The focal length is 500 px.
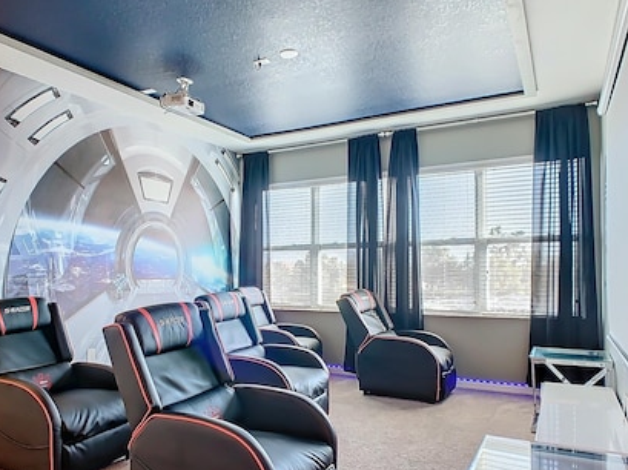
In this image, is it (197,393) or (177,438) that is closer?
(177,438)

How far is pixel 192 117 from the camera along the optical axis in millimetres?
5086

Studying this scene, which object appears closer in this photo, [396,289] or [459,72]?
[459,72]

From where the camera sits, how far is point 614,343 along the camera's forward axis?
3452 mm

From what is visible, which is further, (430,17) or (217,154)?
(217,154)

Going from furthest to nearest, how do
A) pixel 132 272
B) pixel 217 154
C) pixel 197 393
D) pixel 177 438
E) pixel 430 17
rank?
pixel 217 154
pixel 132 272
pixel 430 17
pixel 197 393
pixel 177 438

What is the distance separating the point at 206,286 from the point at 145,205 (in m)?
1.34

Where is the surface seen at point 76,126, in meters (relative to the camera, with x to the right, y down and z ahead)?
(-2.10, -0.95, 4.30)

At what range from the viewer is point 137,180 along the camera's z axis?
16.3 feet

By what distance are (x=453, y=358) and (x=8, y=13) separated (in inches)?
185

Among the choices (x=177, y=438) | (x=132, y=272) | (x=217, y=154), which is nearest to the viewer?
(x=177, y=438)

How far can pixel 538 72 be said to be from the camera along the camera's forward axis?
4.29 meters

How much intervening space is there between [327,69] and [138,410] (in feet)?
9.74

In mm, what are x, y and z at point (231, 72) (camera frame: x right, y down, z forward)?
(-677, -1277, 4077)

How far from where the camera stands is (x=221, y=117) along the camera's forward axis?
525 centimetres

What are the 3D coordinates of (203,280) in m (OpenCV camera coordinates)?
(-1.34, 0.55, 5.86)

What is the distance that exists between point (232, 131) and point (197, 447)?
4308 mm

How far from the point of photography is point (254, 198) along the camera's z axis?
6.57m

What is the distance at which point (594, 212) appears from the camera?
16.2 feet

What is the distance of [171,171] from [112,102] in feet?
3.48

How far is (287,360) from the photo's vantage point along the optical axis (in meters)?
4.31

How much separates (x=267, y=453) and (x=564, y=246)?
3.89 meters

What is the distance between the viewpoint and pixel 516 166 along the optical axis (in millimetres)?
5361
